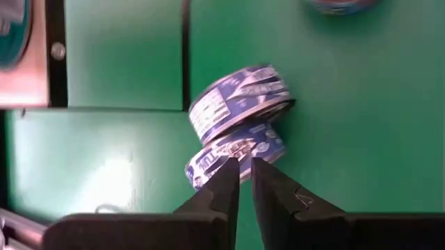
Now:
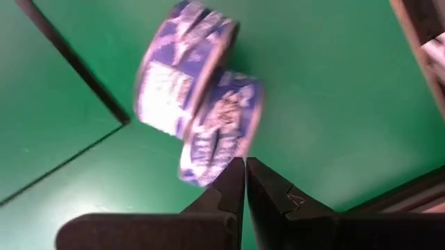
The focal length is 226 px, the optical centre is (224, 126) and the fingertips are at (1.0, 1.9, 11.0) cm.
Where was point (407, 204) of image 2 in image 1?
out of view
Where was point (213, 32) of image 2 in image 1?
[265, 95]
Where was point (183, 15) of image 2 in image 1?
[255, 73]
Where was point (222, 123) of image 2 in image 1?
[231, 154]
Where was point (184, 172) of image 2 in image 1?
[188, 167]
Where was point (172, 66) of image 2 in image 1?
[224, 98]
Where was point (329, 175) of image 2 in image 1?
out of view
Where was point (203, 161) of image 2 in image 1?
[203, 169]
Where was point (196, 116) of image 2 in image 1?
[218, 138]
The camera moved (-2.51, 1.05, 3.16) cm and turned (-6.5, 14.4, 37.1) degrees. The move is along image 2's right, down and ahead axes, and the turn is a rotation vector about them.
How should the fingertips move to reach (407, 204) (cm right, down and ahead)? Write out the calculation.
In image 1: out of view, so can't triangulate
Estimated depth ≈ 19.8 cm
Right of the camera ≈ 16.3 cm
Down from the camera ≈ 6.9 cm
From the fingertips = (right, down, depth) - fingertips = (16.3, 6.9, 19.8) - (1.0, 1.9, 11.0) = (15.3, 5.0, 8.8) cm
Would the fingertips close on that exact spot? no
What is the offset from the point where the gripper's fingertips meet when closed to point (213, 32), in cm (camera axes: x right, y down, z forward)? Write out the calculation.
In image 1: (265, 95)
Lens distortion: small
With the camera's turn undone = (265, 95) rotated by (6.5, -14.4, -37.1) degrees = (176, 69)
Disparity in x = 176 - 213 = -37 px
Pixels from centre = 176 - 224 = -48 px
Depth = (focal length * move right - pixels from centre * move ahead) / disparity = (226 * (-2.51) - (-48) * 3.16) / (-37) = (-567.26 - (-151.68)) / (-37) = -415.58 / (-37) = 11.2 cm
Right of the camera = (x - centre x) * depth / focal length = (213 - 224) * 11.2 / 226 = -0.5 cm
Down from the camera = (y - centre y) * depth / focal length = (32 - 126) * 11.2 / 226 = -4.7 cm
From the fingertips = (right, down, depth) - fingertips = (-0.5, -4.7, 11.2) - (1.0, 1.9, 11.0) = (-1.5, -6.6, 0.2) cm
Would the fingertips close on that exact spot? no
